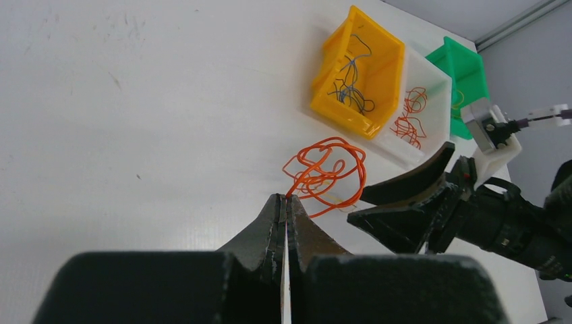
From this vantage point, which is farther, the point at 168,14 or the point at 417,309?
the point at 168,14

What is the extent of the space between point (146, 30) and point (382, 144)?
0.385m

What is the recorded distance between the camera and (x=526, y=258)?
0.868 ft

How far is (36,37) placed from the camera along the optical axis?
13.22 inches

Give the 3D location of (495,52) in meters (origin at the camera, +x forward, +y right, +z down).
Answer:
(0.809, 0.577, -0.302)

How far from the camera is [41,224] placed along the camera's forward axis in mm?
292

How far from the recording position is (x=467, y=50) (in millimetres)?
636

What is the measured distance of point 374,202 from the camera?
379 mm

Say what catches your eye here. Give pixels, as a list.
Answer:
- thin curly orange wire (328, 169)

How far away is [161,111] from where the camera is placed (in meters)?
0.374

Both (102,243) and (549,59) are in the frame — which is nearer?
(102,243)

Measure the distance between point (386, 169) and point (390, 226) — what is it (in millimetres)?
225

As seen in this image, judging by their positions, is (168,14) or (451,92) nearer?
(168,14)

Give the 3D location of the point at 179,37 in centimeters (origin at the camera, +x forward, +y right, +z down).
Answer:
(41.2, -14.8, -17.3)

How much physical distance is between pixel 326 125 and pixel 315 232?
0.403m

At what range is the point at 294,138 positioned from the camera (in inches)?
17.72

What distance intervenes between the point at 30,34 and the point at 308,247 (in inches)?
16.52

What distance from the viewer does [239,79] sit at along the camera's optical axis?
43.6 cm
